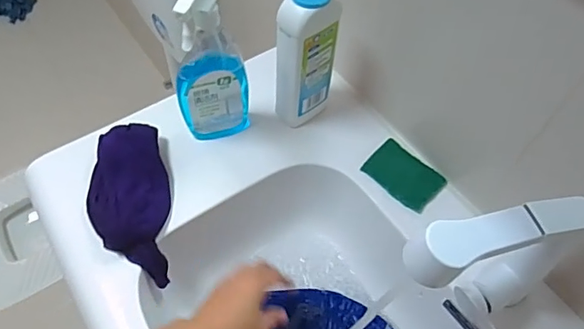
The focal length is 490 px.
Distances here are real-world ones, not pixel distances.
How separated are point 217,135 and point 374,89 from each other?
246 millimetres

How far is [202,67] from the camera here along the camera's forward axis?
0.61 metres

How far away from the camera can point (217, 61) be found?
609 millimetres

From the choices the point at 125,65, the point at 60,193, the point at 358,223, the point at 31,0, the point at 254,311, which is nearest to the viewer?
the point at 254,311

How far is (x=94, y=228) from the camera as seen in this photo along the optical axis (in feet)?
2.00

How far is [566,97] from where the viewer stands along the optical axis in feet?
1.79

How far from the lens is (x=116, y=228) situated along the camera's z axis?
595 mm

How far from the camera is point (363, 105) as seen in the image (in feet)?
2.45

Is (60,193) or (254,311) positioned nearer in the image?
(254,311)

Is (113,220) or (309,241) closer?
(113,220)

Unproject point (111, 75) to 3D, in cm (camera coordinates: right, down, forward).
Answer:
(-95.1, -46.9, 249.8)

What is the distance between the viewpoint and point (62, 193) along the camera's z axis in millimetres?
636

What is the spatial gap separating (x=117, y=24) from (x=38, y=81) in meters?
0.49

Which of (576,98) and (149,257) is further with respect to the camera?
(149,257)

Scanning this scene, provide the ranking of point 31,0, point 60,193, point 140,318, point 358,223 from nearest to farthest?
point 140,318
point 60,193
point 358,223
point 31,0

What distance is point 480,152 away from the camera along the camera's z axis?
649 millimetres

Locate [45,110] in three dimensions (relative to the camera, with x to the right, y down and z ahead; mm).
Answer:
(-1253, -275, 2402)

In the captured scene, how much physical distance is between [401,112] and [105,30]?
2.10 meters

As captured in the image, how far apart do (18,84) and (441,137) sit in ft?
7.41

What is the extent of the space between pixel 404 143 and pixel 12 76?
7.223 feet

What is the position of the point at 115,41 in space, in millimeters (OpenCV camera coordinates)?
(-914, -634, 2442)

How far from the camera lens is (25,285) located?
4.825ft

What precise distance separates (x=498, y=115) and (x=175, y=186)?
0.43 m
